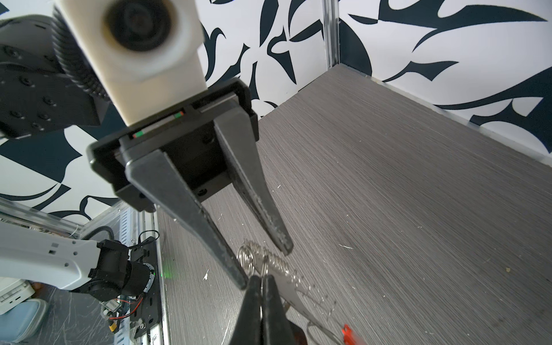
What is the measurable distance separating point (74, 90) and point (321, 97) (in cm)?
55.6

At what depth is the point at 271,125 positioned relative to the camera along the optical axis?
59.1 cm

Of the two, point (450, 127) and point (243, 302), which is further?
point (450, 127)

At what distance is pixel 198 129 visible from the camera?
11.0cm

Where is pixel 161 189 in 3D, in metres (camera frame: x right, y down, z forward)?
(-0.051, 0.007, 0.096)

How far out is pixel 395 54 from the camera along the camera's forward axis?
478 mm

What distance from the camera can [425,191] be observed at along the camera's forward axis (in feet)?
1.150

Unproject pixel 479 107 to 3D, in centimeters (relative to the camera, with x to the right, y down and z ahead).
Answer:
(42.9, -12.4, 38.3)

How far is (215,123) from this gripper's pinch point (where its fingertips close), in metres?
0.085

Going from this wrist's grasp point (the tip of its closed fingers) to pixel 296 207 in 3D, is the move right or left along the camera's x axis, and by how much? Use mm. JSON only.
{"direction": "right", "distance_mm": 72}

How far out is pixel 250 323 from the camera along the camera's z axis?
65 millimetres

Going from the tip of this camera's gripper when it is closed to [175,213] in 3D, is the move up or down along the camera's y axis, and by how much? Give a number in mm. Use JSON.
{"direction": "up", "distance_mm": 32}

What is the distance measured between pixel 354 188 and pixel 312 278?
0.186 m

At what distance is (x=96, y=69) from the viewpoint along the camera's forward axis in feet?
0.205

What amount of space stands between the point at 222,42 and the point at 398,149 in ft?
1.624

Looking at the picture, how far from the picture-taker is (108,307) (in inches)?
15.73

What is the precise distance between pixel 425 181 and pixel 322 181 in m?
0.186

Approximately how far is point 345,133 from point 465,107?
0.237m

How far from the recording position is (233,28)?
500 mm

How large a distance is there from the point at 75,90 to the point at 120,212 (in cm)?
60.7

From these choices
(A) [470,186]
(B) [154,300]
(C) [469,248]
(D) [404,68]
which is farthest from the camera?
(D) [404,68]

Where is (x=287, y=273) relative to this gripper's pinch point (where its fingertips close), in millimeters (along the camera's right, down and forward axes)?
(15, 3, 17)

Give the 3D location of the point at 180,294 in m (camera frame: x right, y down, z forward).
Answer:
(-0.179, 0.242, 0.416)

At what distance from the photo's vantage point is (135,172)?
96 millimetres

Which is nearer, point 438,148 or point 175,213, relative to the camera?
point 175,213

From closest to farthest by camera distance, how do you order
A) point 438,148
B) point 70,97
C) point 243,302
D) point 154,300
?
point 243,302, point 70,97, point 438,148, point 154,300

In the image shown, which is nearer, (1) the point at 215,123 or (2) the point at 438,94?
(1) the point at 215,123
